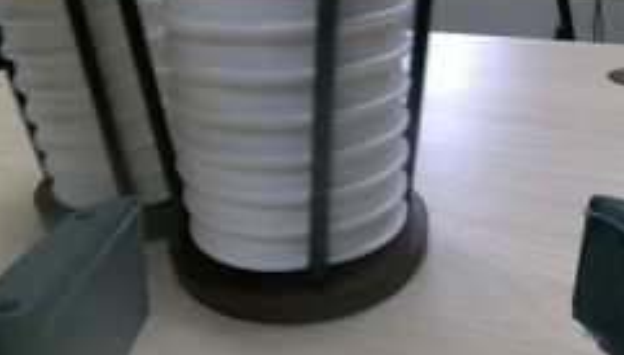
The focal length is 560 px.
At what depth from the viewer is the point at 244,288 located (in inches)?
7.83

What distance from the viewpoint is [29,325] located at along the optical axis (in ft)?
0.208

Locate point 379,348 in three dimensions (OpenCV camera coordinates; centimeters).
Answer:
(2.2, 5.6, 18.3)

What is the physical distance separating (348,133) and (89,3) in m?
0.113

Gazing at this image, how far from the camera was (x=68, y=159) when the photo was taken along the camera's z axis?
0.247 metres

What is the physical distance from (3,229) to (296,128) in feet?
0.599

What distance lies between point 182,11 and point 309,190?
68 millimetres

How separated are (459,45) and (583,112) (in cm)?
17.6

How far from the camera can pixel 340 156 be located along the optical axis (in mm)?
181

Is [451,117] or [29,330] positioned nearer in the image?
[29,330]

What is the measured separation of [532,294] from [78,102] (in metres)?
0.192

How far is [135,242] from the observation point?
0.096m

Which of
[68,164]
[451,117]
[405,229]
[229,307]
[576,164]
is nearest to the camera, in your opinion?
[229,307]

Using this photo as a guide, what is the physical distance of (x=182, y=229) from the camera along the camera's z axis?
22.9 cm

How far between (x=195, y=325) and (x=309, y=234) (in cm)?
5.5

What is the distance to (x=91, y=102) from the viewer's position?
23.1cm

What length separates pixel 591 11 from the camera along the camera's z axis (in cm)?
143.8

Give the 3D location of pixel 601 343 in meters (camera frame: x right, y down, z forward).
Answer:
(0.048, 0.027, 0.091)

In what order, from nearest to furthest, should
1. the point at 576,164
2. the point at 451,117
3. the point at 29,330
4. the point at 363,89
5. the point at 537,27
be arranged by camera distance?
the point at 29,330, the point at 363,89, the point at 576,164, the point at 451,117, the point at 537,27

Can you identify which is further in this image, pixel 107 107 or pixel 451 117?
pixel 451 117

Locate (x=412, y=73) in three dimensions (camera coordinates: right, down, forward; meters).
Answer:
(0.038, -0.039, 0.214)

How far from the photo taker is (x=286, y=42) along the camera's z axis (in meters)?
0.163
